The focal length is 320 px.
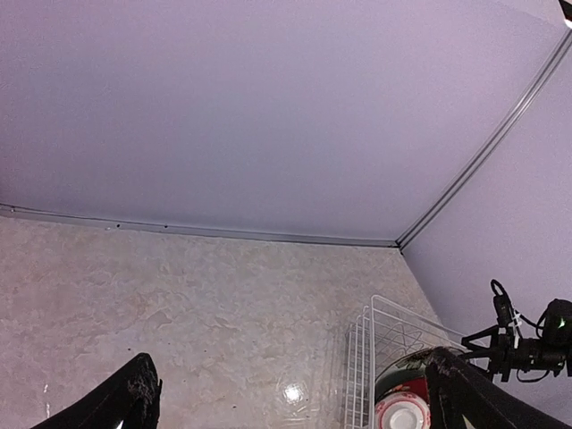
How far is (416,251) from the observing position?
103.8 centimetres

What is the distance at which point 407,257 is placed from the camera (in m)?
1.063

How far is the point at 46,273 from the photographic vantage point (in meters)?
0.422

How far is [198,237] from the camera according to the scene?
654mm

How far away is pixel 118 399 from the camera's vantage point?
69mm

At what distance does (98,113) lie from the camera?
1.391ft

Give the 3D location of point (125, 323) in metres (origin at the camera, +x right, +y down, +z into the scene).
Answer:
(-0.260, 0.174, 0.445)

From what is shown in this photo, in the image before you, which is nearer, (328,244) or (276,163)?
(276,163)

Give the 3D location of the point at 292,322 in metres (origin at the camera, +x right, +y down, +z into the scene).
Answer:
(0.012, 0.215, 0.611)

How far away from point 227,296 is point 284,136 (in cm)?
32.3

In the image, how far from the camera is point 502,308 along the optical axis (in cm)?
43.0

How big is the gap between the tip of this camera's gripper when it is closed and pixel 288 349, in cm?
50.7

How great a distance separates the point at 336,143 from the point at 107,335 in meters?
0.559

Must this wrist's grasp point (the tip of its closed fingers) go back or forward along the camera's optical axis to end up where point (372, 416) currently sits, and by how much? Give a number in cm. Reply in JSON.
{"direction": "forward", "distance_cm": 30.6}

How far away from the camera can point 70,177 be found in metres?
0.482

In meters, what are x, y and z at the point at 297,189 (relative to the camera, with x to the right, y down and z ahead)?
(0.023, -0.057, 0.710)

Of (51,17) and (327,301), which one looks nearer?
(51,17)

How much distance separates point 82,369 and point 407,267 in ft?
3.004

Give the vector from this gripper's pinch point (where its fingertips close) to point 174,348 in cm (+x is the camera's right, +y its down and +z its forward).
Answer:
(-18.3, 16.4, 36.5)

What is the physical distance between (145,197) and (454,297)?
0.915 meters

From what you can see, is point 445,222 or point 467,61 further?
point 445,222

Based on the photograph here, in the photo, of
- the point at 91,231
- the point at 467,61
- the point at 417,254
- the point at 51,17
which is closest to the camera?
the point at 51,17

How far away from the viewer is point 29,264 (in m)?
0.411

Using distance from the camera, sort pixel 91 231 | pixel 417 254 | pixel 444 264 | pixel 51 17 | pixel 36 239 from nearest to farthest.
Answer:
1. pixel 51 17
2. pixel 36 239
3. pixel 91 231
4. pixel 444 264
5. pixel 417 254

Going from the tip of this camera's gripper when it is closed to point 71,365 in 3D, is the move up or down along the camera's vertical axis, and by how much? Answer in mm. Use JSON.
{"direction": "down", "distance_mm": 169}

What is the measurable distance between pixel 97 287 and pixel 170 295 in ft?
0.431

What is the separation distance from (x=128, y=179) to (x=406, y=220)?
828 millimetres
